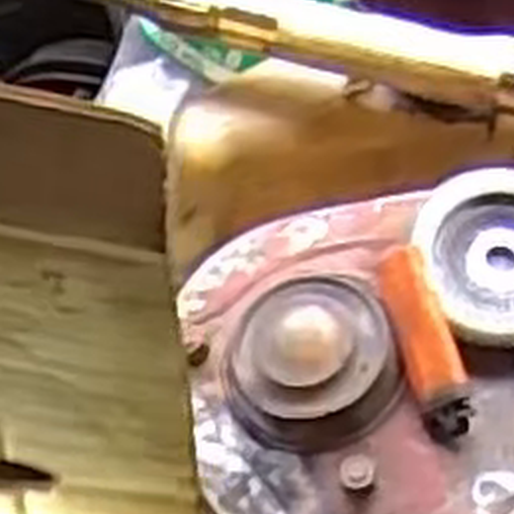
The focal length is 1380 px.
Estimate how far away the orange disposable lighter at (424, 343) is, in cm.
57.2
